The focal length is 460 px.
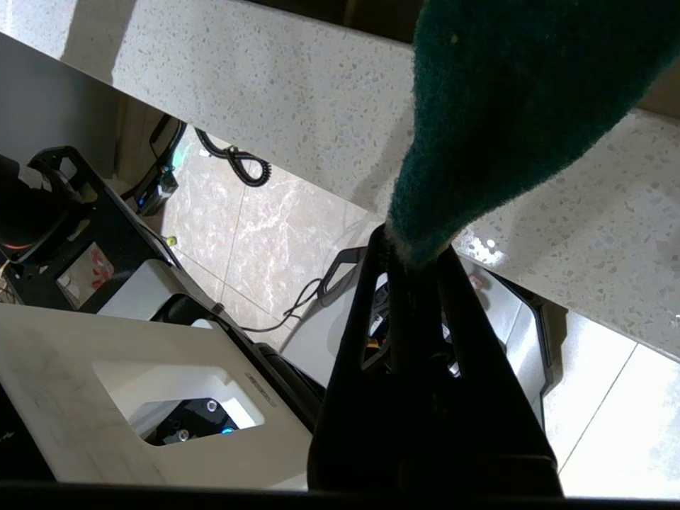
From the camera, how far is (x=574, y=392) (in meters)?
1.06

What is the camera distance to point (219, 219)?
159.2cm

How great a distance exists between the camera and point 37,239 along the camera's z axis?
491 millimetres

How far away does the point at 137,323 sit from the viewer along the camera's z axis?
336mm

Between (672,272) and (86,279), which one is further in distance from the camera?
(86,279)

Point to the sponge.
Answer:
[520, 106]

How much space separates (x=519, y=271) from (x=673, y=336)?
0.08 meters

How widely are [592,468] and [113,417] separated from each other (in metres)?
1.17

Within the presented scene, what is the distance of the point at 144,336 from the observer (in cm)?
32.6

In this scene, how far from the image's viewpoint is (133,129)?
1.69 metres

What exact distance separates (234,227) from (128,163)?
0.50 meters

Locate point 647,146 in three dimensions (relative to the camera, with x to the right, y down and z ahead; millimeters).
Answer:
(142, -50, 204)

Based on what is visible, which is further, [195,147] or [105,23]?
[195,147]

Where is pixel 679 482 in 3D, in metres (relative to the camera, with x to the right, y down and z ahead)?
(0.750, 0.503, 0.964)

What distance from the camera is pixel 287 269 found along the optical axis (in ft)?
4.79

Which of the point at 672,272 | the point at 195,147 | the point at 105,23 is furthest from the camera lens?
the point at 195,147

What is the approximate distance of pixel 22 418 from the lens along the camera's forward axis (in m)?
0.20

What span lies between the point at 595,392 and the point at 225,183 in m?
1.24
